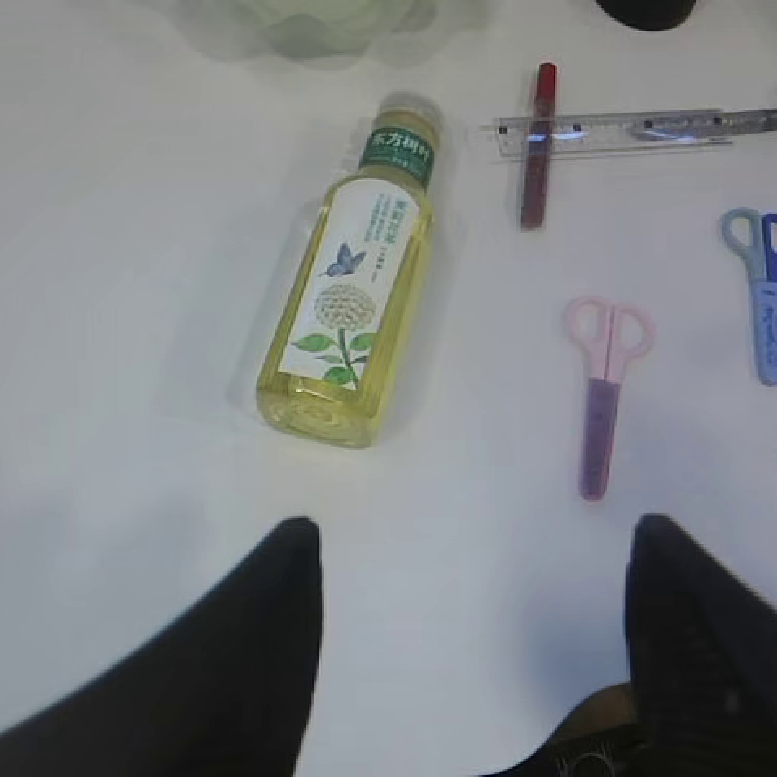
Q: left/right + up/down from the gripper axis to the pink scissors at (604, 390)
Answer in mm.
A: right 77 mm, down 104 mm
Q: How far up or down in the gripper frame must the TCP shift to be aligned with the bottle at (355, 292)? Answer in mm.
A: down 34 mm
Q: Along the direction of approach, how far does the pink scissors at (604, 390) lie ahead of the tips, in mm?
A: approx. 313 mm
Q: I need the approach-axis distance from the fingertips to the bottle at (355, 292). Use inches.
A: approx. 10.6 in
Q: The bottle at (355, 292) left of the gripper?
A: yes
